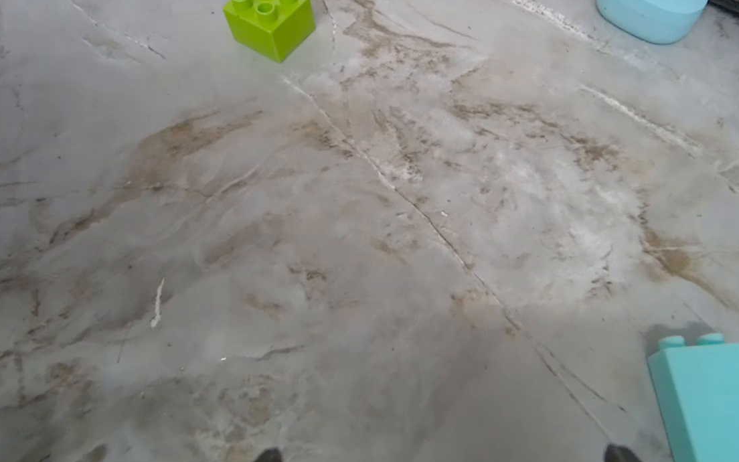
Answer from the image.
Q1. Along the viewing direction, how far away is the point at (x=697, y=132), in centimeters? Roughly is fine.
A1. Approximately 21 cm

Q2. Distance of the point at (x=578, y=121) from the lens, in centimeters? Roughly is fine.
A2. Approximately 22 cm

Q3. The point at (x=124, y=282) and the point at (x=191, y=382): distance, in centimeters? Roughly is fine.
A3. Approximately 5 cm

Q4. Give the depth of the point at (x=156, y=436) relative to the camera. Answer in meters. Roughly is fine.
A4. Approximately 0.17 m

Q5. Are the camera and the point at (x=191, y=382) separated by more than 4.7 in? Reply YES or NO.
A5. YES

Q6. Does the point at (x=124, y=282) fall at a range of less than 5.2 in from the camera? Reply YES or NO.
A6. NO

